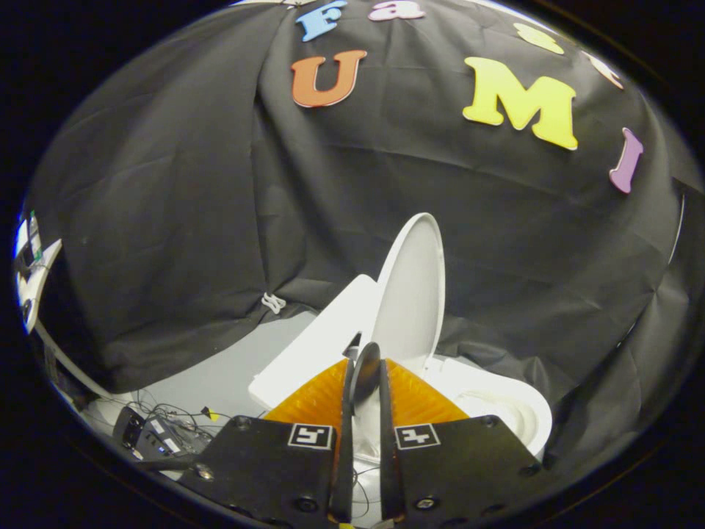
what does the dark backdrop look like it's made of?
it looks like black fabric, with creases and folds in it.
Tell me how far into the scene the tank at (319, 344) sits, measured from the camera. Use a full sentence.
The tank at (319, 344) lies at roughly 34.6 centimeters from the camera.
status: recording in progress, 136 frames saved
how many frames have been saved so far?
136 frames have been saved.
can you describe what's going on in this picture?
a gripper with orange and black fingers is reaching toward a white toilet with its lid up. behind it hangs a black curtain with colorful letters stuck on it, and there are some cables and electronics on the left.
